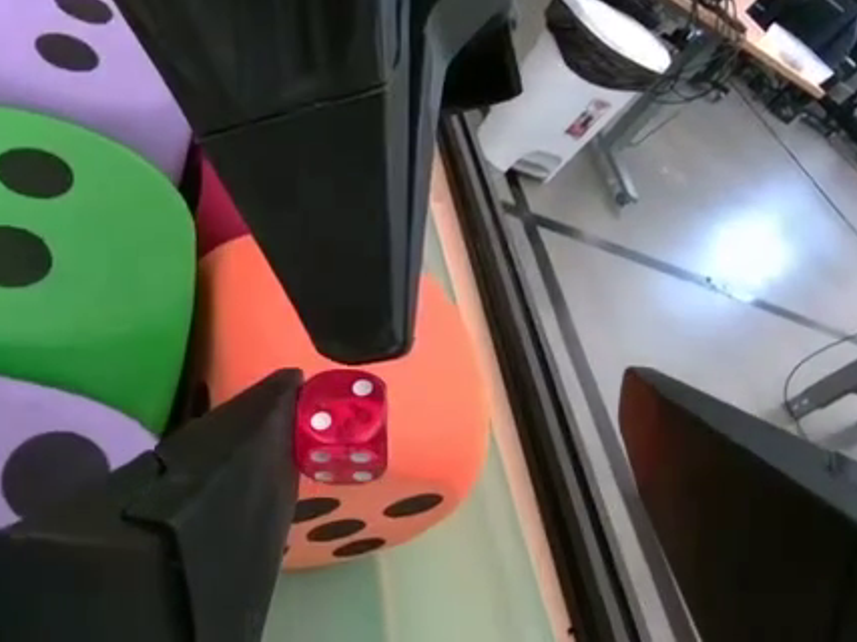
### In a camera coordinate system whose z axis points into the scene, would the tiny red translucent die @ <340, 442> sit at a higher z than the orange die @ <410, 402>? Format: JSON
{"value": "no"}

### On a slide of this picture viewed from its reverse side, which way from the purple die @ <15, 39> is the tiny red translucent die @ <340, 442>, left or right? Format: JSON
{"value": "left"}

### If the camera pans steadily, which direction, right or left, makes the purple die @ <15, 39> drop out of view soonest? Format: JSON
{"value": "right"}

